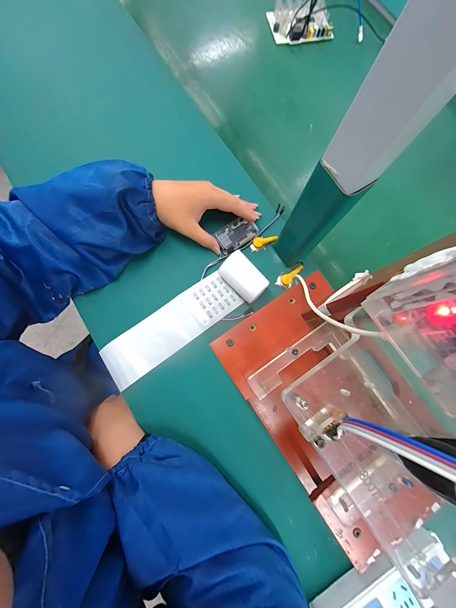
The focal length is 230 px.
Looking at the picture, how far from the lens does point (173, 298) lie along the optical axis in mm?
341

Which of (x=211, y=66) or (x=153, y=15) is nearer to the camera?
(x=211, y=66)

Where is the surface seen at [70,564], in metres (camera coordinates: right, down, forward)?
(-0.110, 0.182, 0.162)

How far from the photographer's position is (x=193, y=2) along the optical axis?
68.3cm

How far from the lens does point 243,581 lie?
0.214 m

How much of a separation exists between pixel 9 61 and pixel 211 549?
4.002 ft

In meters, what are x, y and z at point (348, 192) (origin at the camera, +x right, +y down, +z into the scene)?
(0.105, -0.097, 0.201)

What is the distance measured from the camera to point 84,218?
0.282 m

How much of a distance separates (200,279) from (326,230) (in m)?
0.183

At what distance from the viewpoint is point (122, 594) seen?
0.220 meters

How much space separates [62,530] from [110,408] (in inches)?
6.51

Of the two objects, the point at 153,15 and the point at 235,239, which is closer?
the point at 235,239

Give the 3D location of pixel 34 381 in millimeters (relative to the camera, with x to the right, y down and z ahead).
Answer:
(-221, 89, 263)

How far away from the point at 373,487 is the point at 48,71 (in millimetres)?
1239

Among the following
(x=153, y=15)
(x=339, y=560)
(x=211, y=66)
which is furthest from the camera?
(x=153, y=15)

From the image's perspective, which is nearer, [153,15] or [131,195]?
[131,195]

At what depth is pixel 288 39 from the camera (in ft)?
1.577

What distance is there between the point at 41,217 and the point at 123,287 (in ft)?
0.415

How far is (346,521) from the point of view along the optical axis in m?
0.202

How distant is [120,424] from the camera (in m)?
0.306

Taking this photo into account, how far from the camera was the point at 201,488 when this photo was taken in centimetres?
25.2

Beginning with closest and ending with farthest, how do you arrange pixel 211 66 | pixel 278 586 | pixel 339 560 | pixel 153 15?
pixel 278 586 → pixel 339 560 → pixel 211 66 → pixel 153 15
